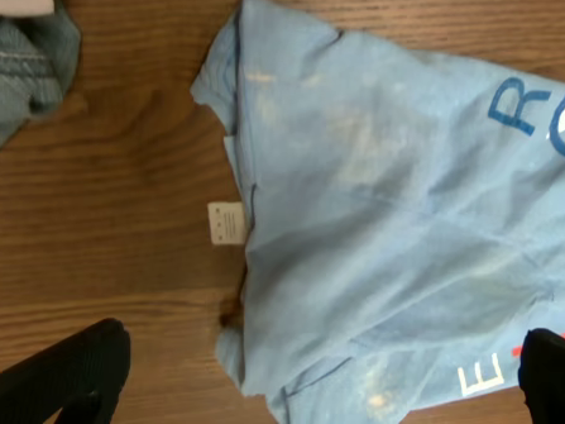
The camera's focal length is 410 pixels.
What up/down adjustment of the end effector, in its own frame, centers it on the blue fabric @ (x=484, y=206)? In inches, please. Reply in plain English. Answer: The up/down move of the end effector in its own frame that lines it up with the blue fabric @ (x=484, y=206) is 1.9 inches down.
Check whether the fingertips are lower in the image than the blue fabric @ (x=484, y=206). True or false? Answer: True.
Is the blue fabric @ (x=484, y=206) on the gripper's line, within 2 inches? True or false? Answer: False.
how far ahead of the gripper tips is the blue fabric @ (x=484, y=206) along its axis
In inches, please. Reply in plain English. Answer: The forward offset of the blue fabric @ (x=484, y=206) from the gripper's fingertips along the gripper's pointing direction is 6.4 inches.
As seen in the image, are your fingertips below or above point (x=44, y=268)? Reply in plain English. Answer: The fingertips appear below point (x=44, y=268) in the image.
